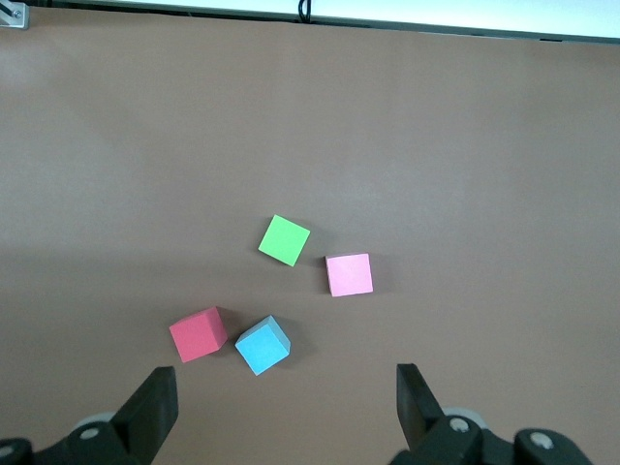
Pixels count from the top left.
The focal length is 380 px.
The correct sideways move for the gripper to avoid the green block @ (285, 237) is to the right.
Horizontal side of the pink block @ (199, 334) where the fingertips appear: right
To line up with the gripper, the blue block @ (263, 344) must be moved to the right in this image.
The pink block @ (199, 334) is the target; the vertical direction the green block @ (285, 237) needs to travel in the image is down.
